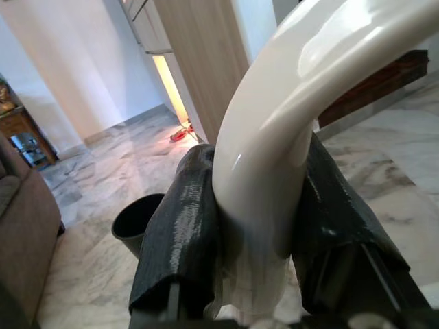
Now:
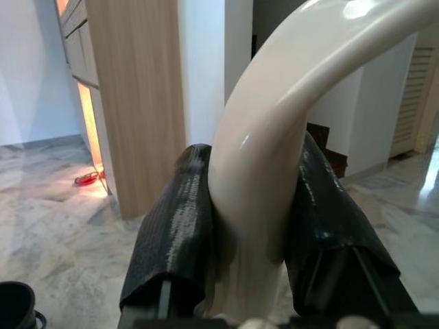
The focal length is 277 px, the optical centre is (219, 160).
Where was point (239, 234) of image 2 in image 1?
on the gripper
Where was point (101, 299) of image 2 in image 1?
hidden
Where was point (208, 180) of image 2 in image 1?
on the gripper
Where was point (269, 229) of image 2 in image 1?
on the gripper
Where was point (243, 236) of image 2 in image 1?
on the gripper
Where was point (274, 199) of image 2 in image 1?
on the gripper
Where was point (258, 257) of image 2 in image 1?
on the gripper
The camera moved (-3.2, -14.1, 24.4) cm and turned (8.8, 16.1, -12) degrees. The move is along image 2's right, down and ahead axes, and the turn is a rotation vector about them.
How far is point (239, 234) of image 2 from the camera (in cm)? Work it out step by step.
Match in image 1: it moves with the camera, so can't triangulate
Depth by eye: about 6.7 cm
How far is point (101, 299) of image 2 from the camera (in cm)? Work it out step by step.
Match in image 1: hidden, so can't triangulate
Depth by eye: about 108.3 cm
